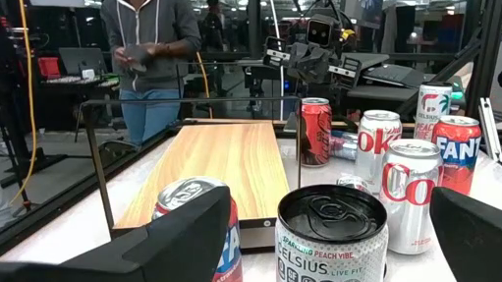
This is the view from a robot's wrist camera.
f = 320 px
Which side of the frame, right or left, holds the Diet Coke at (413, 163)?
a. left
b. right
Answer: b
If the Diet Coke switched sides relative to the gripper, would it end up on the camera's left?
a. yes
b. no
Answer: a
